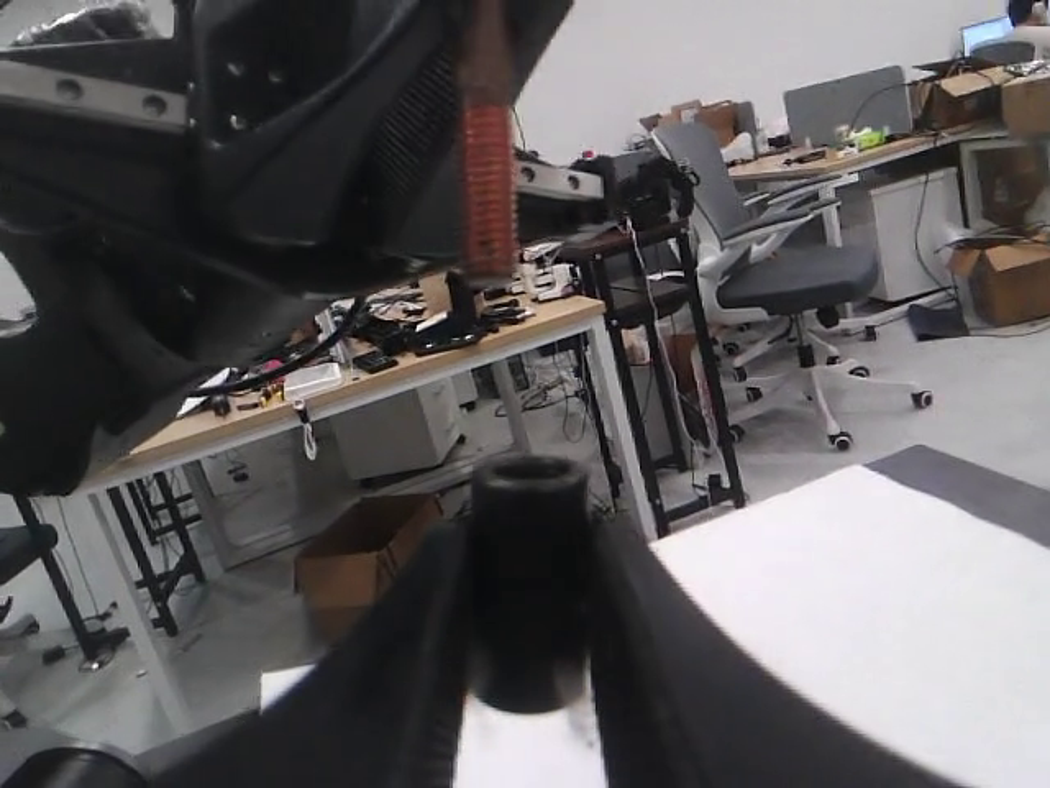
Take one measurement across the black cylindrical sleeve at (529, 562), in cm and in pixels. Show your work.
Physical span ≈ 3.5 cm
Opposite edges: (529, 455), (529, 714)
Apparent span = 714 - 455 = 259 px
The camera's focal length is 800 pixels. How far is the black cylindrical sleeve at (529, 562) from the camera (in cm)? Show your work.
Distance = focal length · physical span / apparent span = 800 · 3.5 / 259 = 10.8 cm
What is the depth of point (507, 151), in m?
0.14
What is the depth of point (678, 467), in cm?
259.3
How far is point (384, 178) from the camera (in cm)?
16.6
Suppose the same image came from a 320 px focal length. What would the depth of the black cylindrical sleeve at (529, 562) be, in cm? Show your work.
Distance = focal length · physical span / apparent span = 320 · 3.5 / 259 = 4.3 cm
